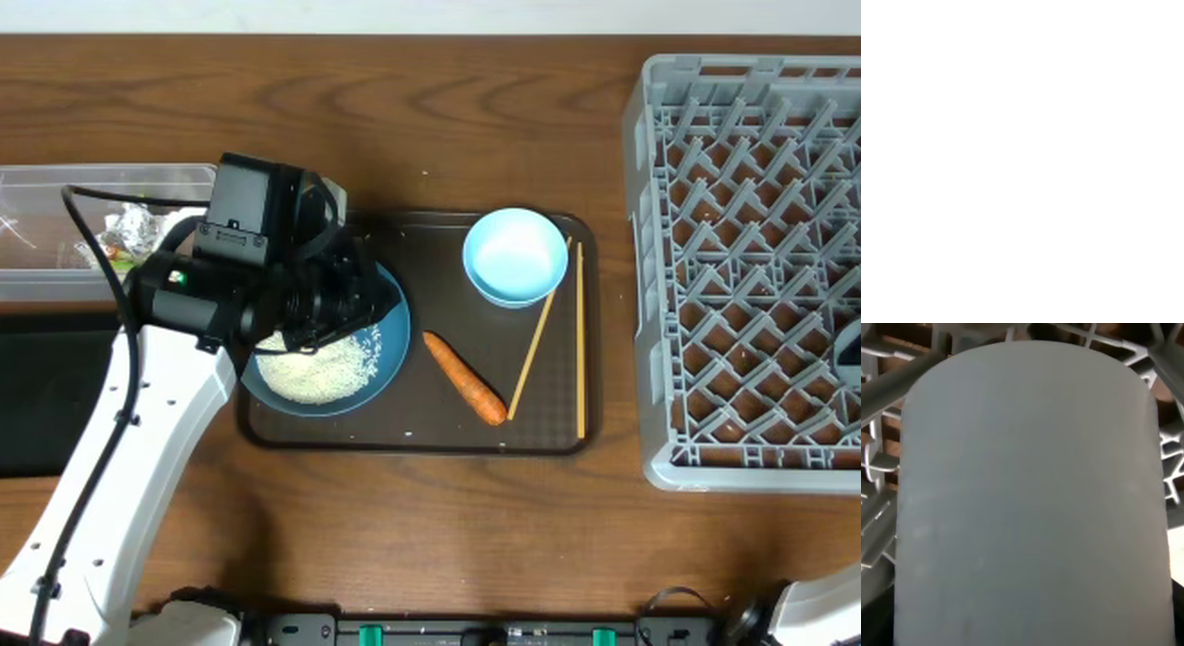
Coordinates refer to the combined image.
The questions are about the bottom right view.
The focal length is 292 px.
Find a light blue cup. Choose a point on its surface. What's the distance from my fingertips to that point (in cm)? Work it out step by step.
Where the fingertips would meet: pixel (1039, 590), depth: about 9.5 cm
Light blue cup: pixel (1030, 493), depth: about 5.8 cm
Ahead = object depth - fingertip depth = 5.8 - 9.5 = -3.7 cm
Right of the fingertips: about -0.2 cm
Down from the fingertips: about -3.3 cm
Distance = sqrt(ahead^2 + right^2 + down^2) = sqrt((-3.7)^2 + (-0.2)^2 + (-3.3)^2) = 5.0 cm
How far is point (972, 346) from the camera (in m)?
0.159
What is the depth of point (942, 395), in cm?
6.7
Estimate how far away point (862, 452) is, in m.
0.198
